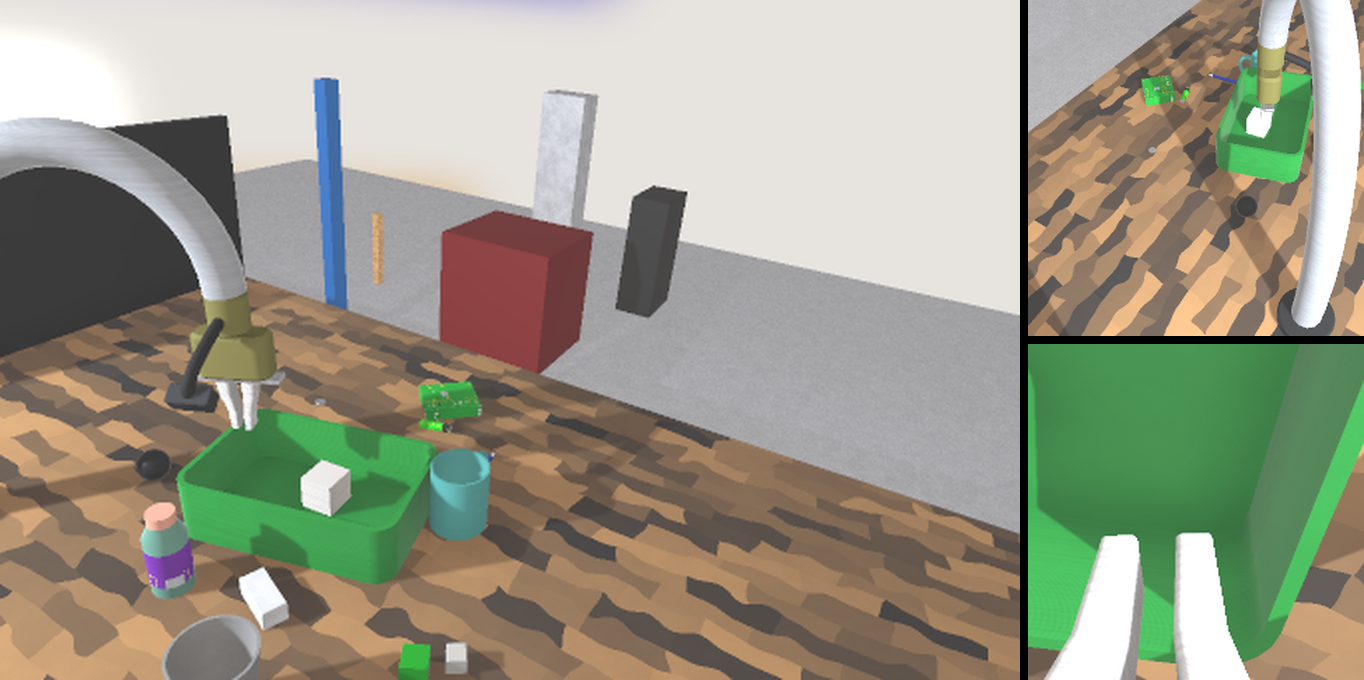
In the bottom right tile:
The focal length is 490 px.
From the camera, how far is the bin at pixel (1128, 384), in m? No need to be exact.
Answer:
0.21
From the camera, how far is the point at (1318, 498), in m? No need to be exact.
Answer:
0.15
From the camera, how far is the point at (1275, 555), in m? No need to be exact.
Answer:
0.19
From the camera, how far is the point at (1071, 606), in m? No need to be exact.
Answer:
0.21
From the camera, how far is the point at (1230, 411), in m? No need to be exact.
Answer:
0.22
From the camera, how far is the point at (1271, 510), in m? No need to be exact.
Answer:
0.20
